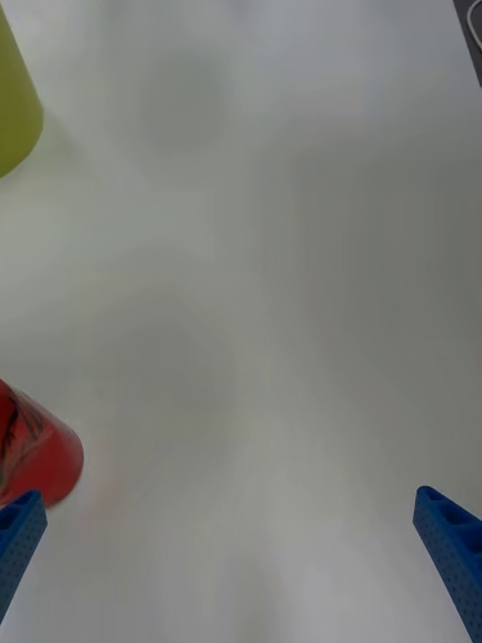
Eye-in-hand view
- depth reading for the surface at (474, 400): 35.9 cm.
- depth reading for the surface at (93, 539): 33.2 cm.
- the surface at (13, 288) compared to the surface at (330, 455), nearer: The surface at (330, 455).
- the surface at (342, 277) camera distance: 41.5 cm.
